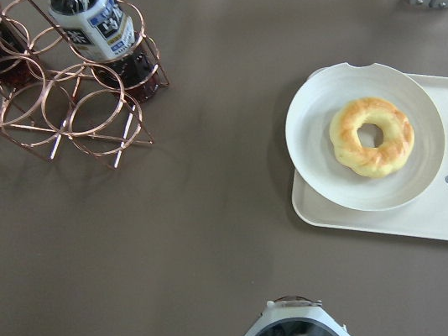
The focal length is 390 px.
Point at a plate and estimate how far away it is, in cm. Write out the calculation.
Pixel: (338, 84)
Edge pixels: (286, 136), (444, 136)
Apparent size = 444 - 286 = 158 px
True size ~ 19.9 cm
Depth = focal length * true size / apparent size = 390 * 19.9 / 158 = 49.1 cm
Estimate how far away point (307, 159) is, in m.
0.49
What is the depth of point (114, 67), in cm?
44.5
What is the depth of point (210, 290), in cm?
45.7
